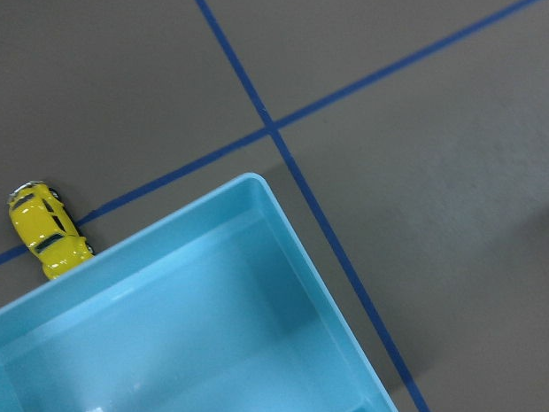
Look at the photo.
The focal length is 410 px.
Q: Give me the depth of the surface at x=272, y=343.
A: 41.8 centimetres.
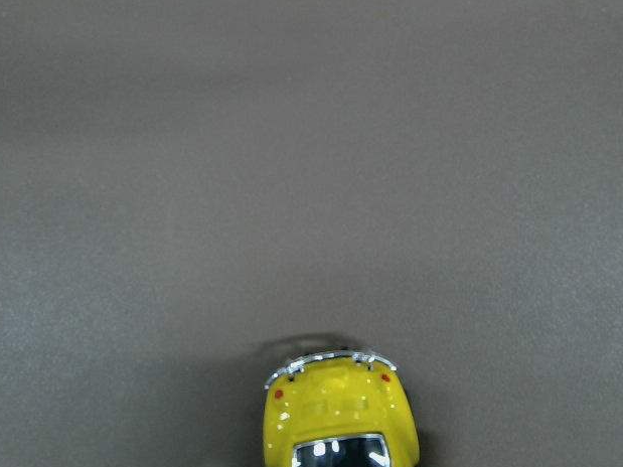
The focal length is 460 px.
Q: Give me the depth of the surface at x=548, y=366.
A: 15.8 centimetres.
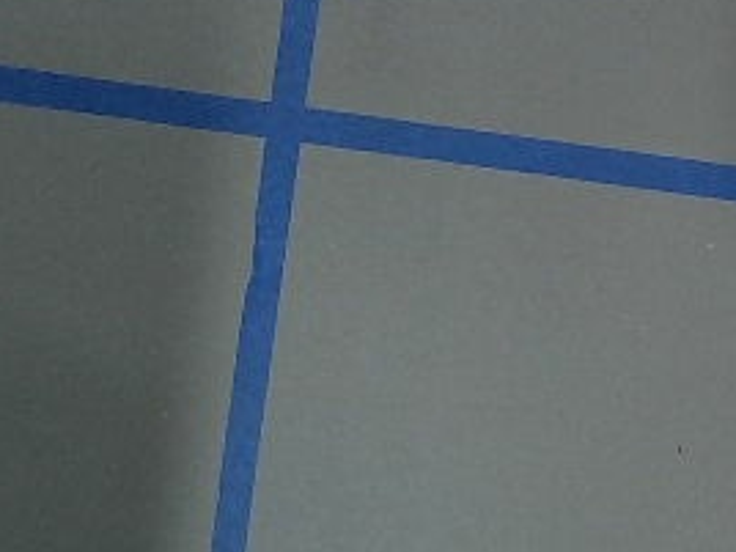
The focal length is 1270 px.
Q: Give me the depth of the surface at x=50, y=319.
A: 37.4 centimetres.
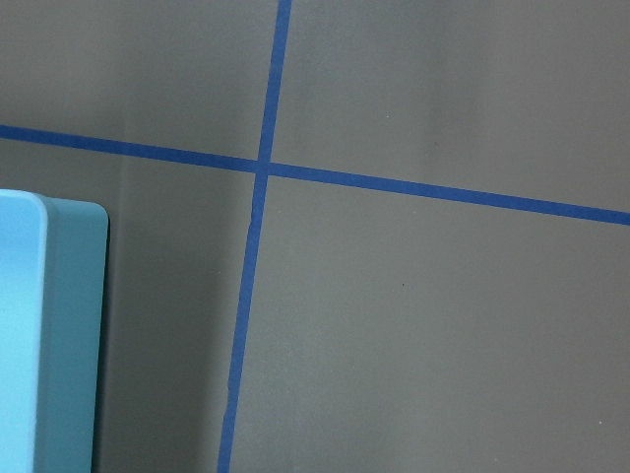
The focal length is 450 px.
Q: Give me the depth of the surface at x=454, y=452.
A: 39.1 centimetres.
